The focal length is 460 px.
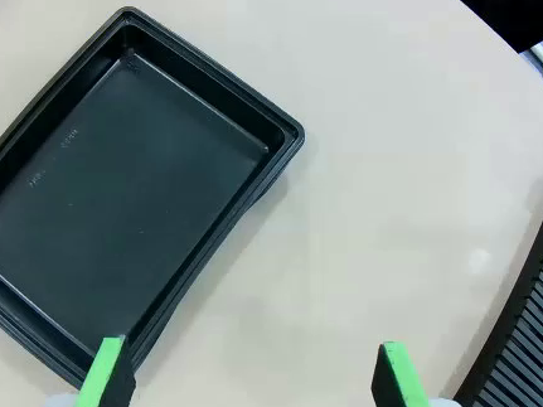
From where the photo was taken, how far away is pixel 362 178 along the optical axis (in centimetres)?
29.0

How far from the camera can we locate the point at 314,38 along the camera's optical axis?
1.000 ft

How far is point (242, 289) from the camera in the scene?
0.261 metres

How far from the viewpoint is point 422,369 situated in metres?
0.273

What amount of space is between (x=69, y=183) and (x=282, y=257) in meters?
0.136

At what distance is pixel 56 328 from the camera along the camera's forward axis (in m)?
0.231

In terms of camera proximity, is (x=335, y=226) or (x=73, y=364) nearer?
(x=73, y=364)

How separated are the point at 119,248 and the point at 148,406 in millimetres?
94

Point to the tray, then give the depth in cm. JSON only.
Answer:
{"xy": [115, 200], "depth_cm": 25.5}

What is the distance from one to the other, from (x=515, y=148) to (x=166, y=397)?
0.313 metres

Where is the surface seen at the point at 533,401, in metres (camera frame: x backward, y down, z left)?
(-0.265, 0.139, -0.191)

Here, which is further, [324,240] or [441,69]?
[441,69]

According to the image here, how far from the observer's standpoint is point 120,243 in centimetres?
25.1

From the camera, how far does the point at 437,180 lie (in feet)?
0.991

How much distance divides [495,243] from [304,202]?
0.491 ft

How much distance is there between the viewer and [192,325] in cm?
25.1

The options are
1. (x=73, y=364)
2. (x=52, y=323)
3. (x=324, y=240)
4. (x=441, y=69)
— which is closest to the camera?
(x=73, y=364)

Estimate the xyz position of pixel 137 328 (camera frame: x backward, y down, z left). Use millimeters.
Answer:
(-239, 70, 75)
